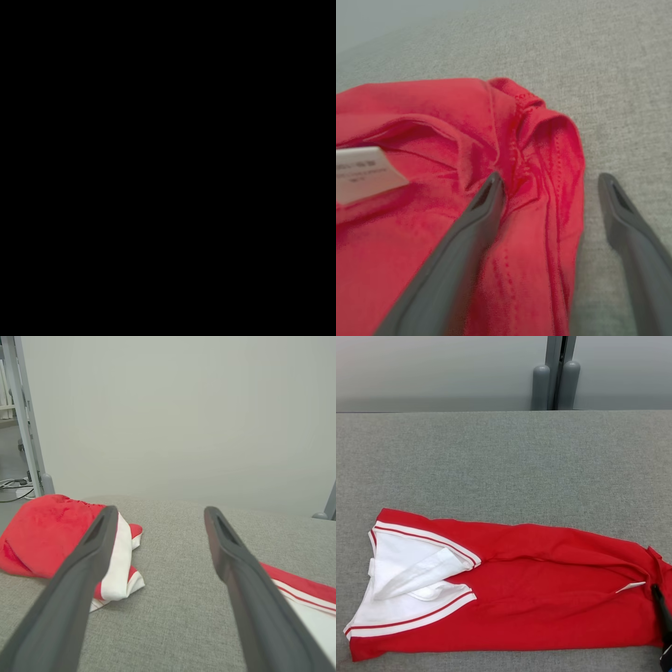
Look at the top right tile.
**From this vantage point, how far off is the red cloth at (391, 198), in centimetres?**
12.7cm.

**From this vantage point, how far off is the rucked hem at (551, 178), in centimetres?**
10.1cm.

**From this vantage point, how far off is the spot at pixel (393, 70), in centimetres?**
22.7cm.

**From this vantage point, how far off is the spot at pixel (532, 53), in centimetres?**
15.5cm.

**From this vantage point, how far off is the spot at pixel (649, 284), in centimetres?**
5.5cm.

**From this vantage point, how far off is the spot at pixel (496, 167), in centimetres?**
10.6cm.

